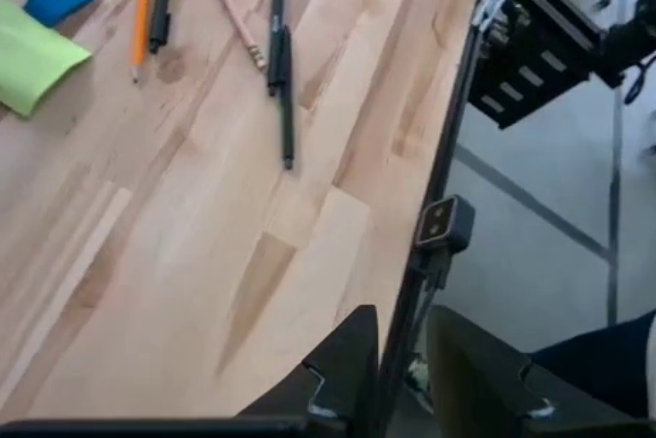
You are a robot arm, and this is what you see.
Query: hand right of the pale pencil @ x=254, y=48? (yes/no)
Result: yes
Query: Keeping the orange pen @ x=140, y=34 where it is, which way must the pale pencil @ x=254, y=48 be moved to reach it, right or left?
Result: left
Query: Which sideways direction should the gripper take to stay clear of the black pen @ x=288, y=131?
Result: right
